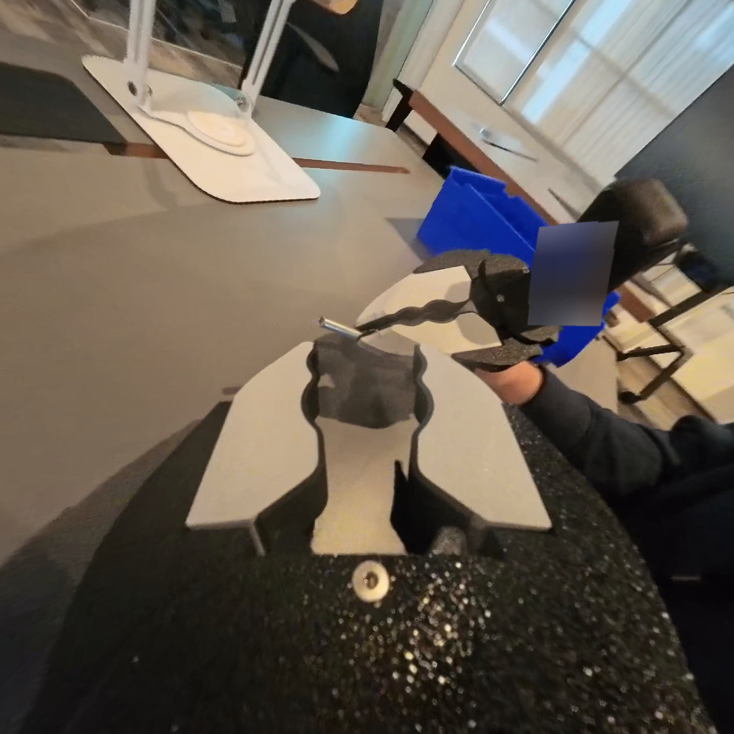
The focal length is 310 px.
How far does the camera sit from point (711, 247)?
About 193.8 cm.
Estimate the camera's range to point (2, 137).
About 22.1 cm.
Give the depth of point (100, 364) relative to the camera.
About 17.1 cm.
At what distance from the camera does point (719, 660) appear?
About 18.7 cm.
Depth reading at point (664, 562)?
About 24.5 cm.
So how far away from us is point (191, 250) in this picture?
About 24.8 cm.
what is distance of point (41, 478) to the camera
About 13.5 cm.
